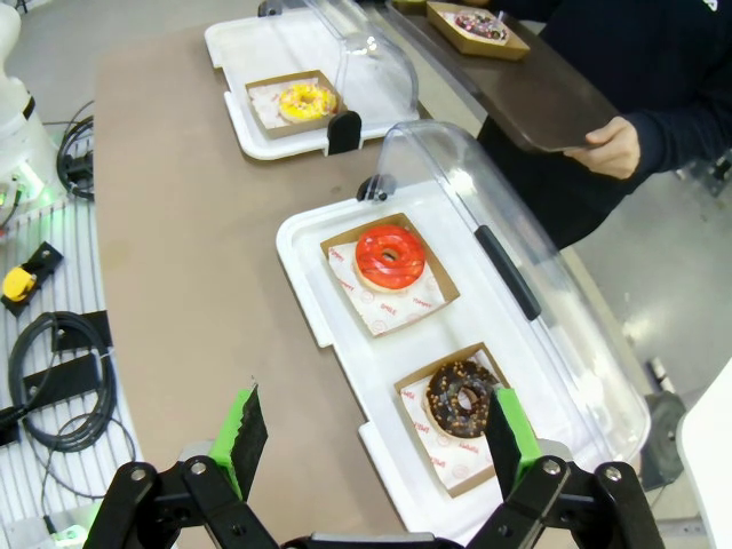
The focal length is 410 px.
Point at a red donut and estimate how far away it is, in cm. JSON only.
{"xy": [390, 254], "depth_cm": 52.3}
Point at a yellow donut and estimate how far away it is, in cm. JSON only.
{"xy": [303, 102], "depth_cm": 63.9}
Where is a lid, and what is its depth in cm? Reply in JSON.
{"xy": [428, 151], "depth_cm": 41.1}
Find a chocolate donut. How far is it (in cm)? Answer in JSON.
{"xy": [455, 378], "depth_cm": 45.6}
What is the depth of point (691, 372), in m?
1.57
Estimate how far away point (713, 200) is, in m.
2.34
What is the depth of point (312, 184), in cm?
59.8
